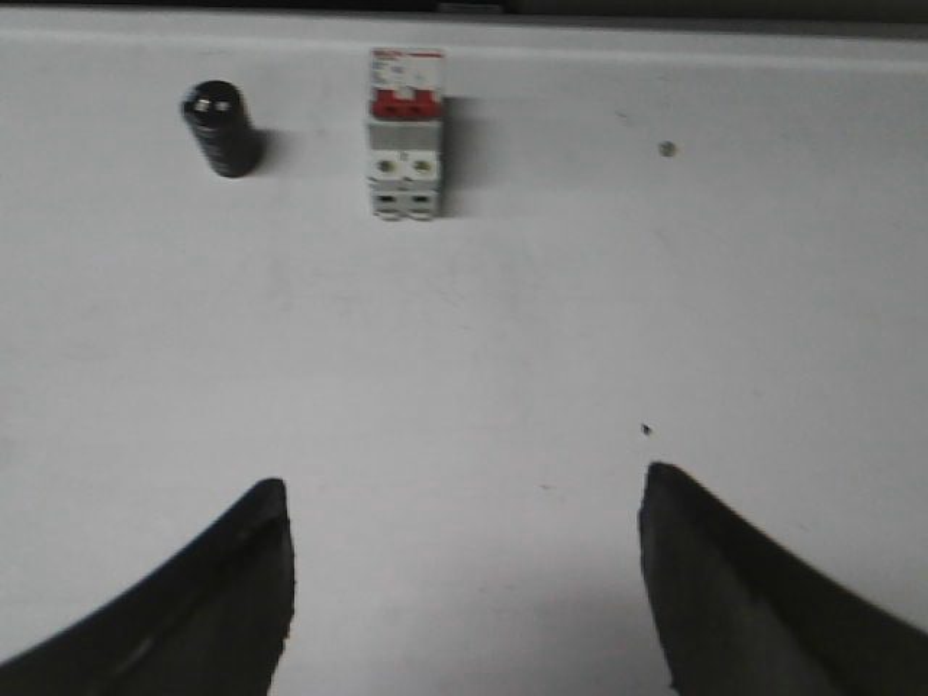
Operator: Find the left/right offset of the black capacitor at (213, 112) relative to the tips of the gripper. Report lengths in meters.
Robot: Left 0.125 m.
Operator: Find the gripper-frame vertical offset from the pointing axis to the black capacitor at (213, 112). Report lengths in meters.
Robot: Up 0.048 m.
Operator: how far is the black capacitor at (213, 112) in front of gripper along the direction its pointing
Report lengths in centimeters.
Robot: 26.9 cm.
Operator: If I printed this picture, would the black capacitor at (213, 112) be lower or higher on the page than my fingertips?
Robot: Higher.
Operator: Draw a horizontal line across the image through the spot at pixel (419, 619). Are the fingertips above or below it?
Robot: Above.
